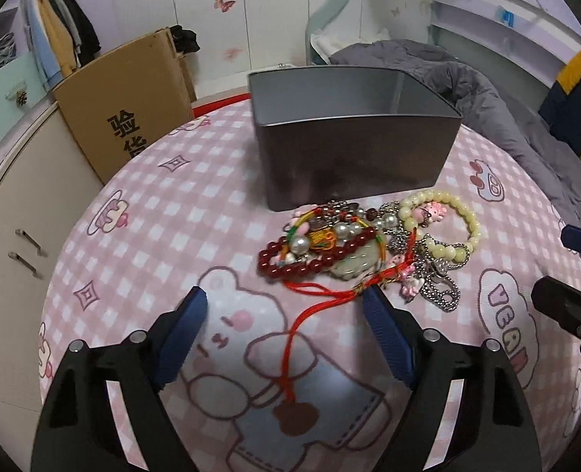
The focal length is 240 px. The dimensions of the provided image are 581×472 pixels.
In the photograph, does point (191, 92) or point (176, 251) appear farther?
point (191, 92)

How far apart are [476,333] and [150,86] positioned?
90.2 centimetres

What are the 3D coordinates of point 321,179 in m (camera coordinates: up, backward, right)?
(0.035, -0.145, 0.019)

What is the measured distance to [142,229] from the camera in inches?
6.26

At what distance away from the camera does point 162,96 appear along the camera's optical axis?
0.609m

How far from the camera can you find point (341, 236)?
135mm

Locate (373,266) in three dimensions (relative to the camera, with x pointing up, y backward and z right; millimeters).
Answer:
(-18, -135, 49)

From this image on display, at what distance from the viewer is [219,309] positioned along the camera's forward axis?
4.95 inches

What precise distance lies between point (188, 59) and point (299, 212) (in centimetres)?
143.8

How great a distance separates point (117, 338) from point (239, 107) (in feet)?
0.875

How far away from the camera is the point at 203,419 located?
9.0cm

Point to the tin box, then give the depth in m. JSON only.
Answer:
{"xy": [355, 162], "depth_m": 0.138}

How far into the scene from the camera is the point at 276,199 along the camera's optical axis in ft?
0.506

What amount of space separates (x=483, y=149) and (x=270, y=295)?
29.2cm

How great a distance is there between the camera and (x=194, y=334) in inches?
3.76

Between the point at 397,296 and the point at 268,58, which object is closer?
the point at 397,296

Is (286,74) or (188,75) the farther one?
(188,75)

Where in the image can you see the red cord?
[303,319]

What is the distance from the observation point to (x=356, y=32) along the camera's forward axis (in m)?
1.130
